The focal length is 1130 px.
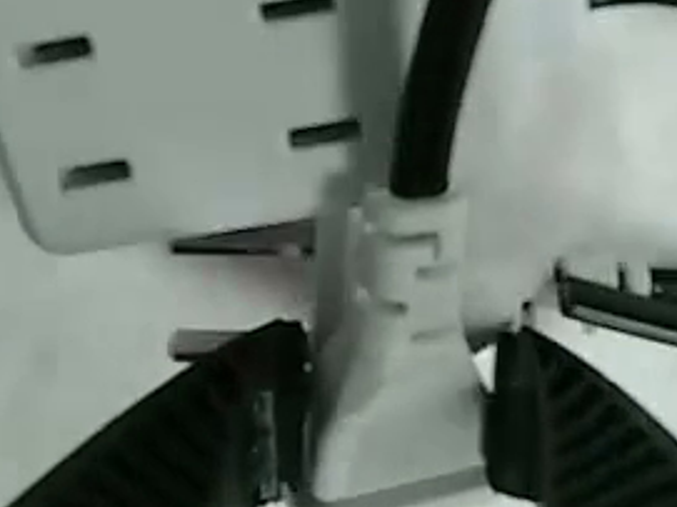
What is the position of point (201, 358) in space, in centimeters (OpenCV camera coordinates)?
(-1.4, 1.1, 12.0)

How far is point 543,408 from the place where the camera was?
0.371ft

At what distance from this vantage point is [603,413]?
0.111 m

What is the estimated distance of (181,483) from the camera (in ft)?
0.342

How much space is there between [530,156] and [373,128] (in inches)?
0.70

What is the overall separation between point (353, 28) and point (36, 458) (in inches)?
3.07

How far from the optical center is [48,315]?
0.452 feet

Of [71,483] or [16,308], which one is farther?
[16,308]

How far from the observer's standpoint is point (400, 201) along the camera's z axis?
0.102m

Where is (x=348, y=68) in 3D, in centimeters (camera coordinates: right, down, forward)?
(0.1, -1.7, 10.2)

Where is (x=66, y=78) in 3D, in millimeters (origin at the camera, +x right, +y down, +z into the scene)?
(-25, -16, 102)

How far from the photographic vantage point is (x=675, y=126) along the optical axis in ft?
0.404

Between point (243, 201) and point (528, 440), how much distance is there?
3.7 cm

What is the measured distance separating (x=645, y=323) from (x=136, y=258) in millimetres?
59

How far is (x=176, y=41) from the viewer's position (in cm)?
10.1

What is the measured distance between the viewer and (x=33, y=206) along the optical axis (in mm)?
109

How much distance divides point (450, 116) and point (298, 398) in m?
0.039

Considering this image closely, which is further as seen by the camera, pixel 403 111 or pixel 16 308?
pixel 16 308

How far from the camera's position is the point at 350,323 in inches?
4.45

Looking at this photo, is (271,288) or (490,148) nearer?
(490,148)

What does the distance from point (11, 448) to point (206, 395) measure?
4.5 cm
